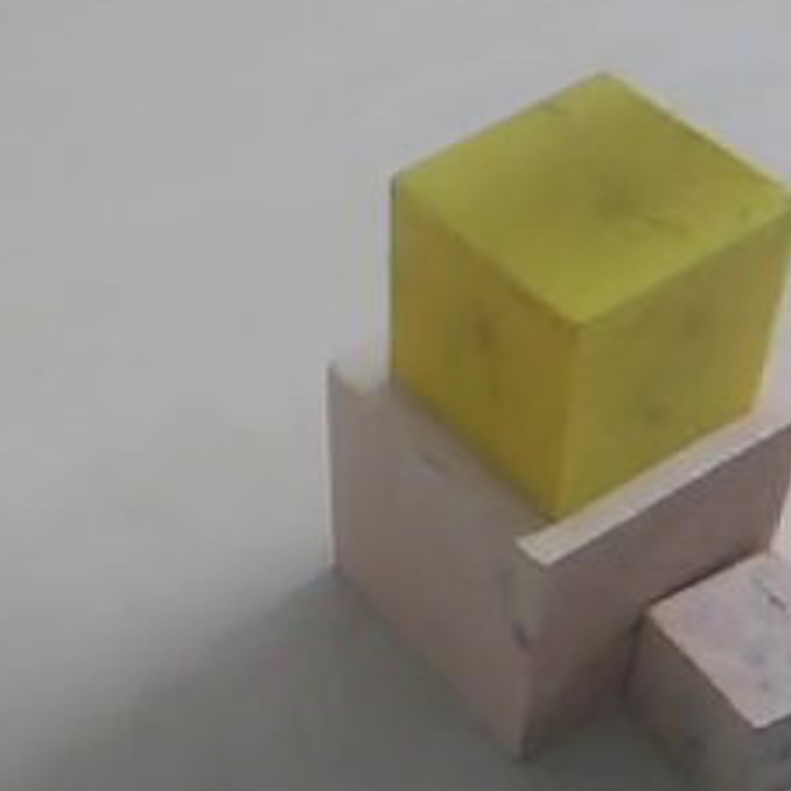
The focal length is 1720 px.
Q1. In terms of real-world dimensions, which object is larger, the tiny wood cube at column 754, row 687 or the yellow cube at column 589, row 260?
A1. The yellow cube

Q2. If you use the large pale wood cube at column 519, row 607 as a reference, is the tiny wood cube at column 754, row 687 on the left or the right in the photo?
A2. Right

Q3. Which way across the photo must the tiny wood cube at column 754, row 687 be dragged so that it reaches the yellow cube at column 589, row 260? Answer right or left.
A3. Left

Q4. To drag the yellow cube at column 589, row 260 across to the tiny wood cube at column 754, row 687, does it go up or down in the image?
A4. Down

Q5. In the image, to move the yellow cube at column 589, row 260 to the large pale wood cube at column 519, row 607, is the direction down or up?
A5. Down

